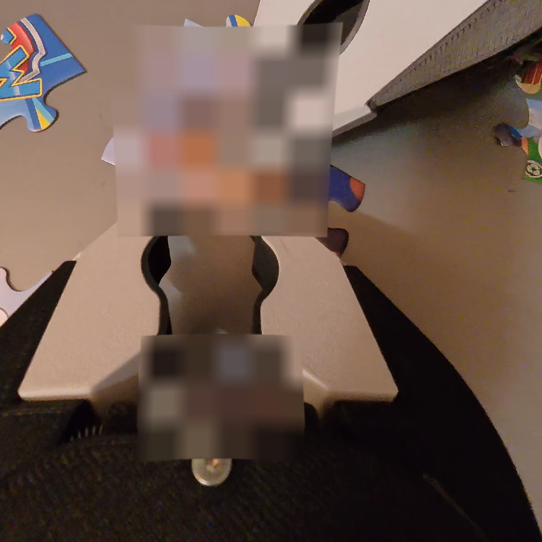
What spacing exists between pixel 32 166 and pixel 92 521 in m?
0.150

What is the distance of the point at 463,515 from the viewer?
58mm

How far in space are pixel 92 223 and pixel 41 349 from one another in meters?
0.089

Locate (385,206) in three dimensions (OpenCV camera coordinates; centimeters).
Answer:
(5.1, -3.2, 16.6)

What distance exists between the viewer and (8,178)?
135mm

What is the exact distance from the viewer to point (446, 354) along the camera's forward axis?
0.164 meters

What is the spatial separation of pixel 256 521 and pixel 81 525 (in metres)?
0.023

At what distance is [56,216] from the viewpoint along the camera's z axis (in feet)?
0.451

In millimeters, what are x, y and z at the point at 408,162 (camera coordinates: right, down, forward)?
(64, -54, 170)

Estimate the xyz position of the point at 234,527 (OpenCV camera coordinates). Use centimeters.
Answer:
(-0.6, 3.2, 4.8)

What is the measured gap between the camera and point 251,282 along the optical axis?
0.496 feet

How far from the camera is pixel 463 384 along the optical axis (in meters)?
0.075

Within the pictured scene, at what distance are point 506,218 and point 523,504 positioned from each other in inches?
5.80

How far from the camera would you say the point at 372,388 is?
0.072 meters

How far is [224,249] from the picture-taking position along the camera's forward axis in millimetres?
150

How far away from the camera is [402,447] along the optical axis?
0.064 meters
